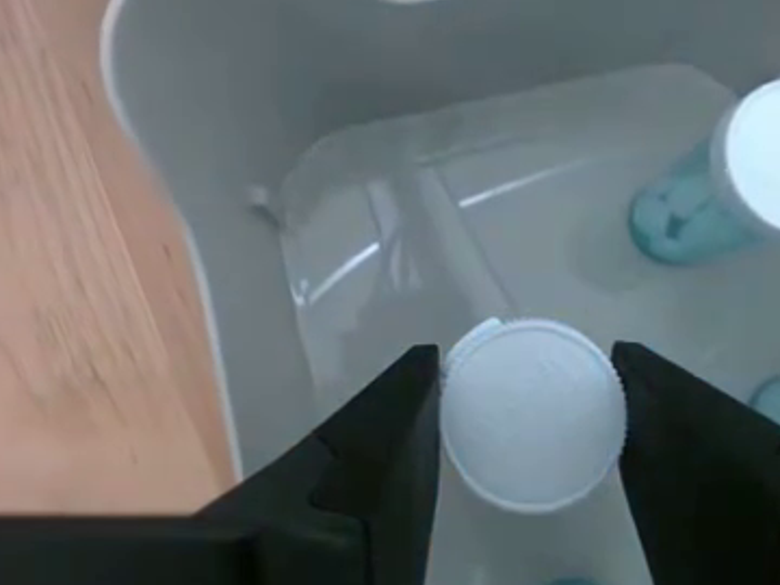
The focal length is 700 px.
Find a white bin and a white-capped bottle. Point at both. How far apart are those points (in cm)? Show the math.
White bin: at (215, 98), depth ≈ 12.4 cm
White-capped bottle: at (531, 412), depth ≈ 10.2 cm
Difference across the image ≈ 7.4 cm
Depth difference = 12.4 - 10.2 = 2.2 cm
Straight-line distance = √(difference across the image² + depth difference²) = √(7.4² + 2.2²) = 7.7 cm
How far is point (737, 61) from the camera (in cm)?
17.1
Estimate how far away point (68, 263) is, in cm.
16.8
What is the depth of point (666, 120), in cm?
17.8
